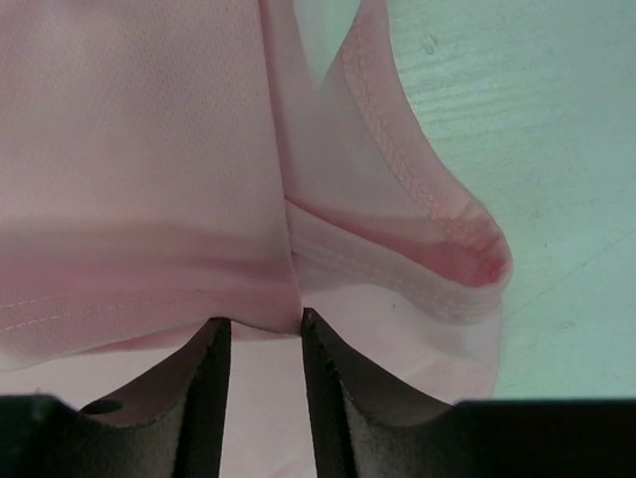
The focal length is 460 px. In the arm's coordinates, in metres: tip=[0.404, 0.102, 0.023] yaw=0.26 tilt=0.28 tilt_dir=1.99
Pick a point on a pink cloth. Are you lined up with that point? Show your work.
Pink cloth: pixel (123, 166)
Going straight down, the gripper lands at: (268, 297)
Gap right in the picture ~ -0.041 m
Gap up in the picture ~ 0.046 m
Picture right, in the arm's axes = (cos(yaw), sin(yaw)) = (cos(0.26), sin(0.26)) = (0.966, 0.257)
Picture up, in the arm's axes = (-sin(yaw), cos(yaw)) = (-0.257, 0.966)
Move = gap right * picture right + gap up * picture up = -0.041 * (0.966, 0.257) + 0.046 * (-0.257, 0.966) = (-0.051, 0.034) m
New position = tip + move = (0.404, 0.102) + (-0.051, 0.034) = (0.353, 0.136) m
Length of the move = sqrt((-0.051)**2 + 0.034**2) = 0.061 m
Lined up (within 0.02 m)? 0.061 >= 0.02, so no
